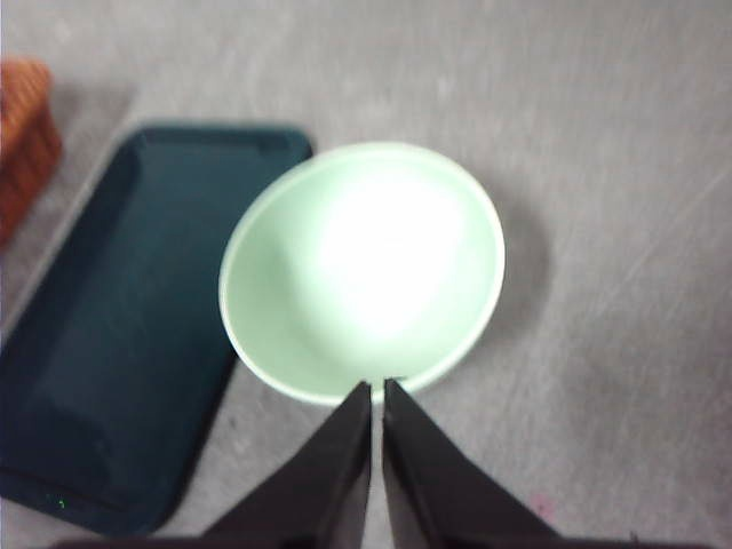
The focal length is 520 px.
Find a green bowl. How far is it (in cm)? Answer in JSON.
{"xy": [361, 268], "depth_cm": 30.4}
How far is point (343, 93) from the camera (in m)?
0.37
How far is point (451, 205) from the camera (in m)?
0.26
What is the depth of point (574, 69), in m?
0.33
